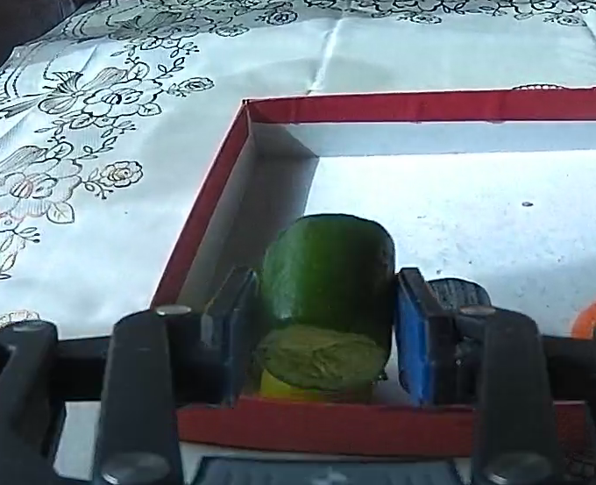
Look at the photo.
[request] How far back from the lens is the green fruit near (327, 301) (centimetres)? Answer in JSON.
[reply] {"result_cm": 13.3}
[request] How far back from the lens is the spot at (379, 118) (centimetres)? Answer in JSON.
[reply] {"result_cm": 32.4}
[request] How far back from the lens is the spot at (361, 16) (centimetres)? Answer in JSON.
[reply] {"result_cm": 50.5}
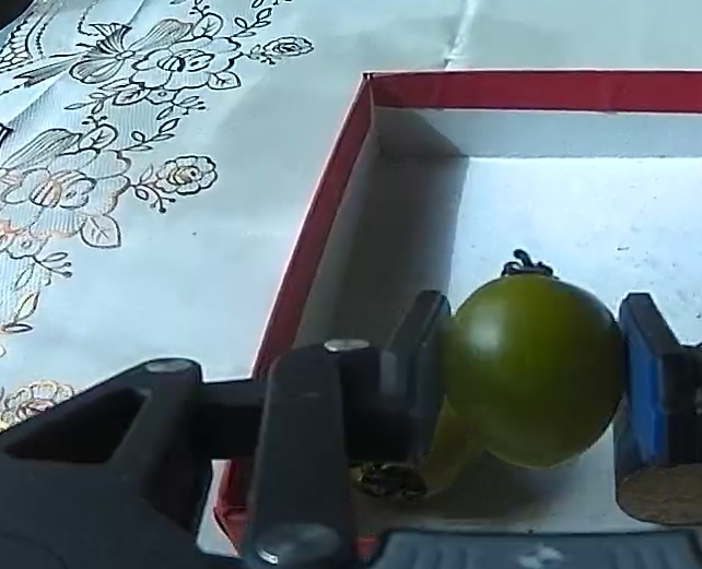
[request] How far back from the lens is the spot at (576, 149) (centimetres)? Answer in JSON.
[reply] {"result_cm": 28.2}
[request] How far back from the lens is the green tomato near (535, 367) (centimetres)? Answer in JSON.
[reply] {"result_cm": 12.8}
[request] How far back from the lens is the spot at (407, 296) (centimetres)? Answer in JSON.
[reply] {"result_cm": 24.5}
